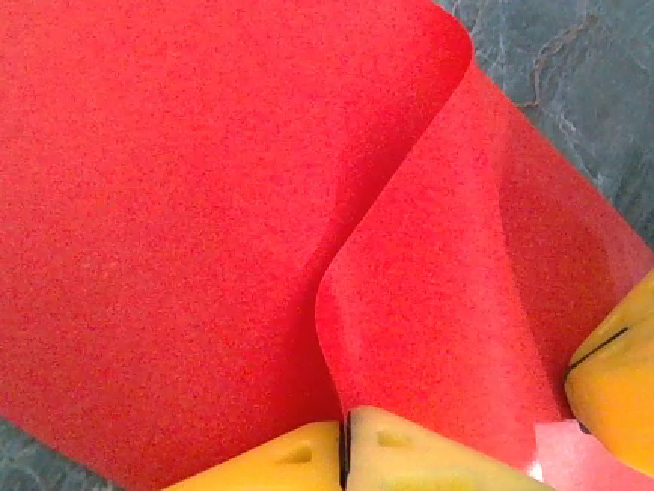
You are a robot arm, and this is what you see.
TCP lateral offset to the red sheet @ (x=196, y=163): left: 2.5 cm
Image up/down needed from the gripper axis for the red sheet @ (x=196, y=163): up
